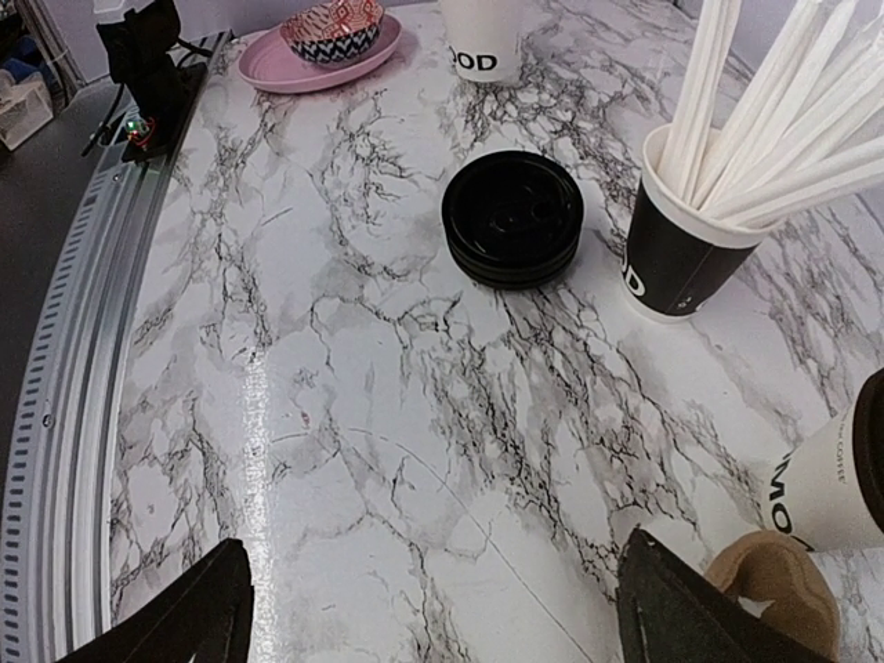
> The location of the marble near (434, 455): how do I move the lid near (514, 206) there, using the camera's left/right, up/down and forward/back? Measure in cm. Round it. Use signs: + is right and up and forward. Format: JSON
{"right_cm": -5, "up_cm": -15, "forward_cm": -5}
> Is the lid more than 3.7 cm wide from edge to edge? Format: JSON
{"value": true}
